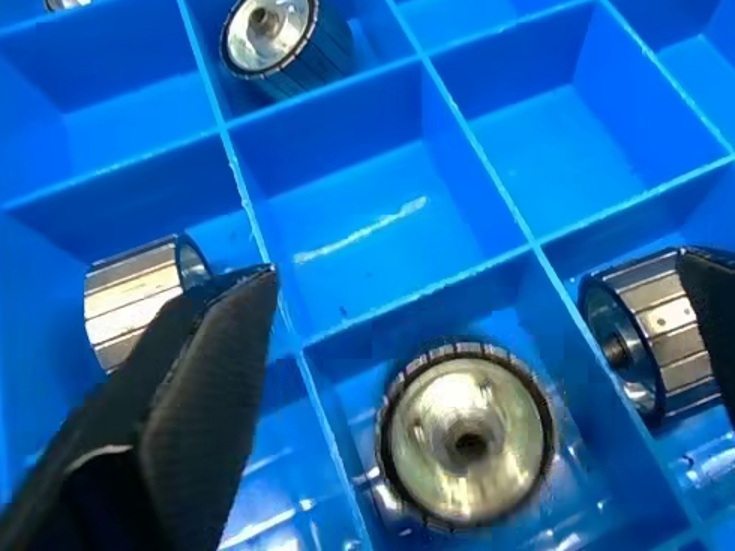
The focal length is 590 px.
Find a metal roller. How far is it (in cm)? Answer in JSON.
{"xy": [128, 287], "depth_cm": 12.7}
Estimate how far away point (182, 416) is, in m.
0.065
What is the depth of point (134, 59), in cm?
18.1
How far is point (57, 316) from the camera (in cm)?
13.4
